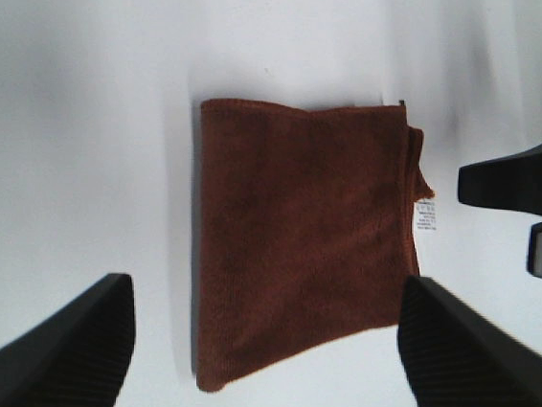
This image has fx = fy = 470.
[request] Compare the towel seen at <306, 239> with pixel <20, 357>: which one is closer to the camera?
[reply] Pixel <20, 357>.
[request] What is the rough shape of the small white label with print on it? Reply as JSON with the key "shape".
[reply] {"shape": "rectangular"}
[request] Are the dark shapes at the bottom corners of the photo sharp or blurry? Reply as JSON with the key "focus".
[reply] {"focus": "blurry"}
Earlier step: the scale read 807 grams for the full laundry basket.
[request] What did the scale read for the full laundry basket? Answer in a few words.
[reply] 807 grams
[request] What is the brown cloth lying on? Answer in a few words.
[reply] A pale, plain surface
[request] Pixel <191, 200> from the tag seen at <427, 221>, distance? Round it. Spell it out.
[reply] Nineteen centimetres.
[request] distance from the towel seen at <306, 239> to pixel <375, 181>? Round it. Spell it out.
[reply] Seven centimetres.
